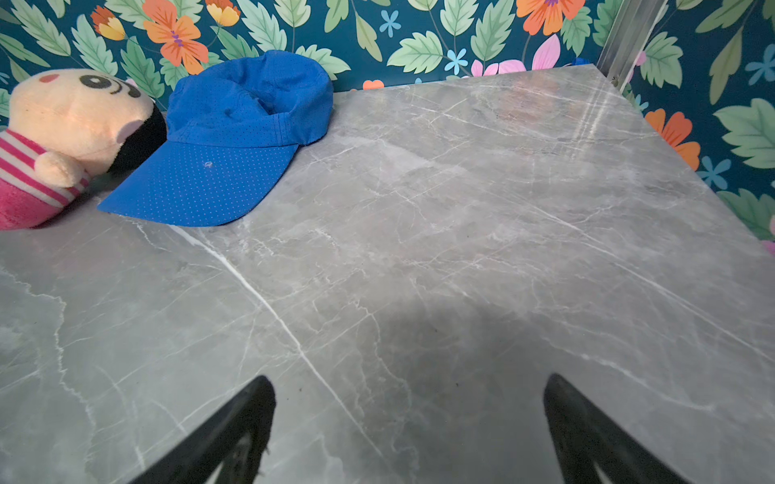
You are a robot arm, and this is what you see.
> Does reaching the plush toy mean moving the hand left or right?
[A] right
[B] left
B
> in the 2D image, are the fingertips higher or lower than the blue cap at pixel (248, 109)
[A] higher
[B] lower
B
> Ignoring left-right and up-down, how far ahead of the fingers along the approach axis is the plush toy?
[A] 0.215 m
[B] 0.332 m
A
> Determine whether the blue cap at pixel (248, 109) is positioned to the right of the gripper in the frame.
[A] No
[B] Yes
A
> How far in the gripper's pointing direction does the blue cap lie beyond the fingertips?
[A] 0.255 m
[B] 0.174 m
A
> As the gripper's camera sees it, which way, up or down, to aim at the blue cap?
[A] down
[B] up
B
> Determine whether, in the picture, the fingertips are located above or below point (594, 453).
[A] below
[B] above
B
